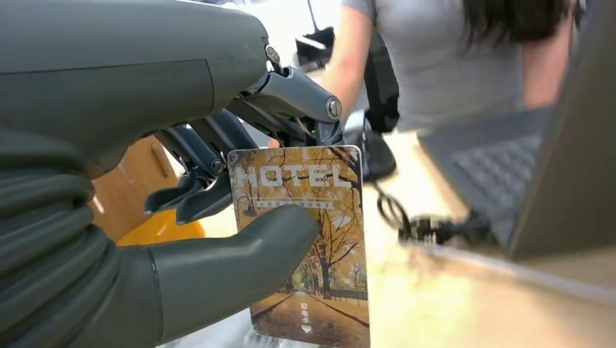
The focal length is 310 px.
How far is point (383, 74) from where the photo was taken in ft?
2.649

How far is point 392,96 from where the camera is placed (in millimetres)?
832
